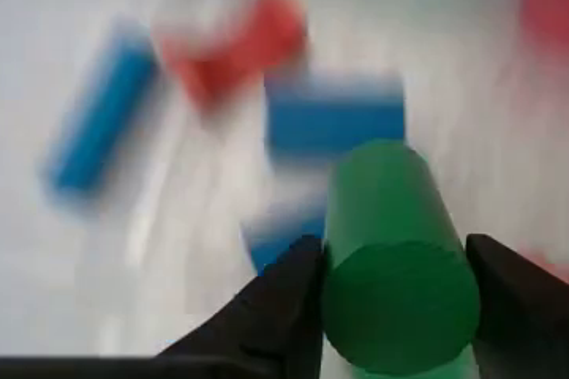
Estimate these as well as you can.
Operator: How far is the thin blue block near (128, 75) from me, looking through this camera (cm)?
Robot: 22.8 cm.
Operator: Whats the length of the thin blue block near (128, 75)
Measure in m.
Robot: 0.083 m.
